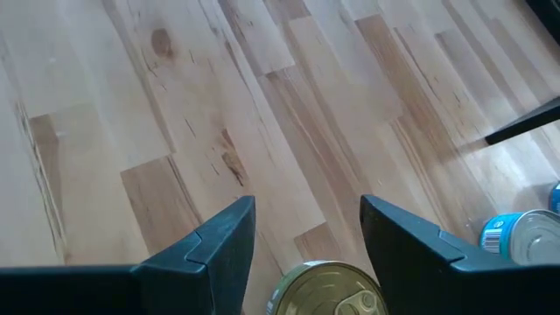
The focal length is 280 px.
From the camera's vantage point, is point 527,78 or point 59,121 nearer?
point 59,121

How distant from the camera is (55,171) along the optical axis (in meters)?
0.202

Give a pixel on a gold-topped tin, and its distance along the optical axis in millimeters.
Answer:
(331, 293), 189 millimeters

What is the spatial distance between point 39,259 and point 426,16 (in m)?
0.433

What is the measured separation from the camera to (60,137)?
0.209 metres

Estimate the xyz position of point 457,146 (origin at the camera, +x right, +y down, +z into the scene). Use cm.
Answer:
(17.6, -1.2, 29.0)

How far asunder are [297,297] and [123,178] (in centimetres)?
15.2

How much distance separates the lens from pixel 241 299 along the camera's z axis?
0.279 ft

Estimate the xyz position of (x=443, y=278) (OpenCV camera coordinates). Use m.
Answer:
(0.034, 0.026, 0.060)

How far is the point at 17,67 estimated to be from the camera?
0.711 ft

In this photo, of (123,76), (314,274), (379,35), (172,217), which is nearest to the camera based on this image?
(314,274)

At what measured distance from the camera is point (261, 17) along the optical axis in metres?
0.282

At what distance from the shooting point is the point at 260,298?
20.8 centimetres

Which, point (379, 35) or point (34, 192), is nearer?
point (34, 192)

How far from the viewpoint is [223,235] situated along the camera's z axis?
71 millimetres

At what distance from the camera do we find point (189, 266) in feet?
0.185

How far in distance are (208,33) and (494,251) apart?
0.321 m

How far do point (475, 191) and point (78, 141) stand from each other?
1.157 ft
